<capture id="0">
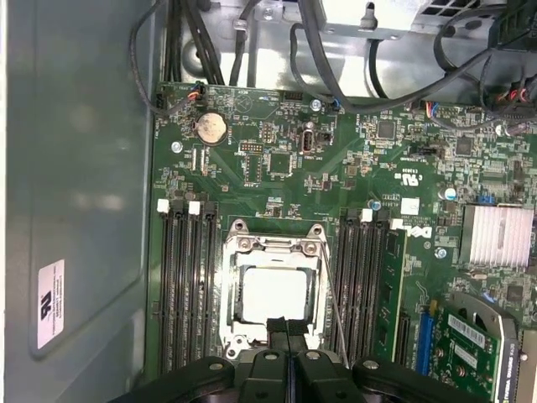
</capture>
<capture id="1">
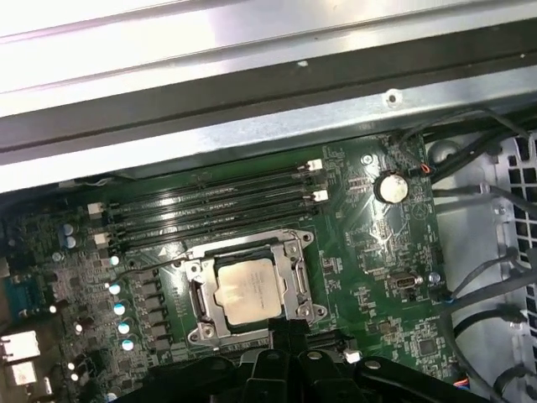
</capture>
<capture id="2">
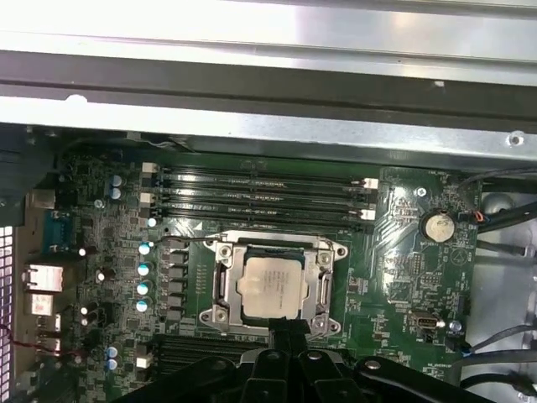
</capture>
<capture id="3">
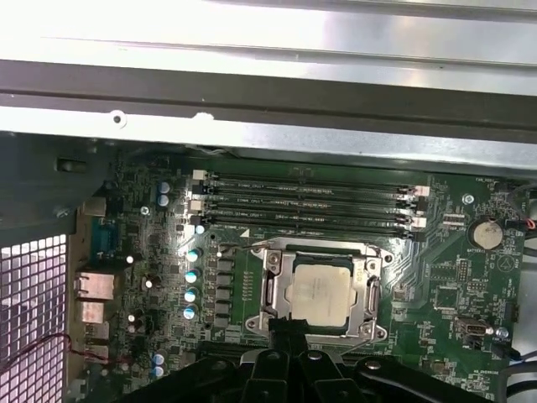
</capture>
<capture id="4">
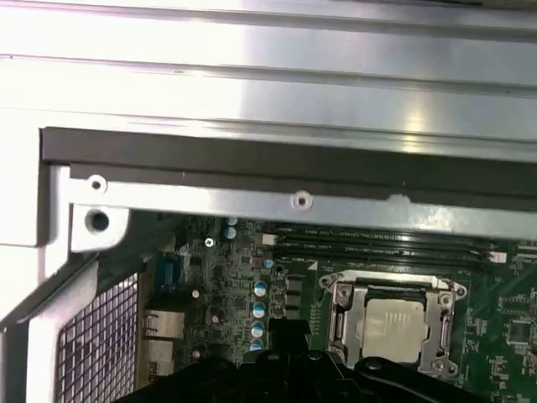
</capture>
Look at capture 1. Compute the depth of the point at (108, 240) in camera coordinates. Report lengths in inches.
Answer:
8.7 inches.
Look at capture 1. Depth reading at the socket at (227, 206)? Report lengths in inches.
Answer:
9.3 inches.
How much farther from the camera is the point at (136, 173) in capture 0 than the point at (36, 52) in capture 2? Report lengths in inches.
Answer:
4.9 inches.
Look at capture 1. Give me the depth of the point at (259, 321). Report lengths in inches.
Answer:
9.5 inches.
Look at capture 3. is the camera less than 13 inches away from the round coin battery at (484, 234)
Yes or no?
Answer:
Yes.
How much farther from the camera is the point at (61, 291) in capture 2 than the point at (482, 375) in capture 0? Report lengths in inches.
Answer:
1.2 inches.
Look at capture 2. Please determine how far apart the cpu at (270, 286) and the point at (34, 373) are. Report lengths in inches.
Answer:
6.8 inches.
